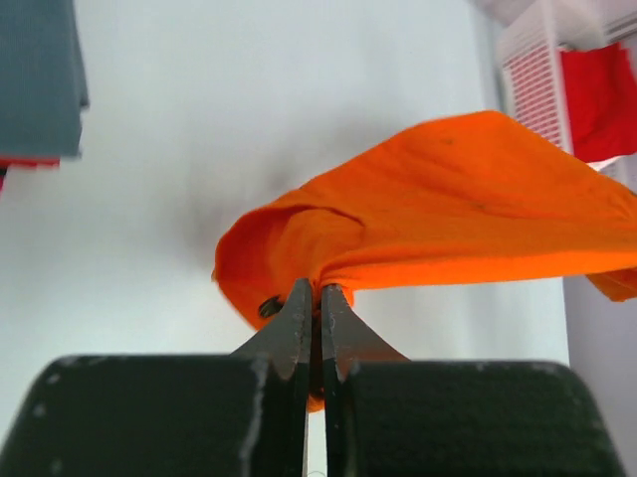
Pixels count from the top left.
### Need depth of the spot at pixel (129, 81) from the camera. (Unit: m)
about 0.301 metres

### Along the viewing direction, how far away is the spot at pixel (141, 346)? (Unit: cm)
about 28.8 centimetres

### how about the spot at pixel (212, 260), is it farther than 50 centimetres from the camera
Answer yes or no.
no

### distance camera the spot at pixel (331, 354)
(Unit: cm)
about 7.8 centimetres

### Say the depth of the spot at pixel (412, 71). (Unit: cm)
about 52.3 centimetres

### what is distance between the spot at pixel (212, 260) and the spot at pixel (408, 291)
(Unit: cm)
about 25.0 centimetres

